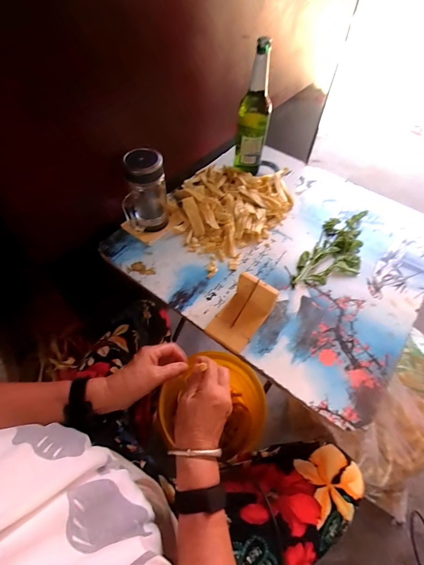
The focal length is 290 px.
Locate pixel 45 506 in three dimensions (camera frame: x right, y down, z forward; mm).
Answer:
(-134, 180, 233)

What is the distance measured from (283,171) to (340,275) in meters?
0.374

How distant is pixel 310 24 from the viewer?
0.930 meters

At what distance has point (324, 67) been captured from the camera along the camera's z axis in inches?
48.53

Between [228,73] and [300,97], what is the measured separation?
1.649ft

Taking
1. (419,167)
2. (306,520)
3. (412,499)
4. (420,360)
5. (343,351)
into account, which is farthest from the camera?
(419,167)

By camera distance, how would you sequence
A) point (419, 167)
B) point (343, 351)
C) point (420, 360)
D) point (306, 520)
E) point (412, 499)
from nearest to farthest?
point (306, 520), point (343, 351), point (420, 360), point (412, 499), point (419, 167)

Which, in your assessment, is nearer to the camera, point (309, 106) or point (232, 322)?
point (232, 322)

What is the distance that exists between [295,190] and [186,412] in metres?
0.631

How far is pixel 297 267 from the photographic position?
61.2 cm

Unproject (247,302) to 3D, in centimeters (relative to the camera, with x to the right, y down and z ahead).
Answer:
(6.3, 3.6, 51.7)

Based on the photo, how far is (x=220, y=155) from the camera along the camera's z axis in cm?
89.9

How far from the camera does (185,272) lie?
23.93 inches

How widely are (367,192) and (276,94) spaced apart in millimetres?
481

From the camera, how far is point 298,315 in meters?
0.549

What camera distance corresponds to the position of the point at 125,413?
1.807 feet

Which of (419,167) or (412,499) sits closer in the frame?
(412,499)

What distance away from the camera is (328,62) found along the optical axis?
1227mm

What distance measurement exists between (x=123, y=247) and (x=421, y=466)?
2.637ft

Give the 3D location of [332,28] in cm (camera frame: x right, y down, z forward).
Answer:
(46.4, -97.9, 111.5)

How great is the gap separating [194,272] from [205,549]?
0.427 meters

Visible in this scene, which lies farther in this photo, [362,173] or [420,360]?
[362,173]

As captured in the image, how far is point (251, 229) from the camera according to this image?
65.9cm
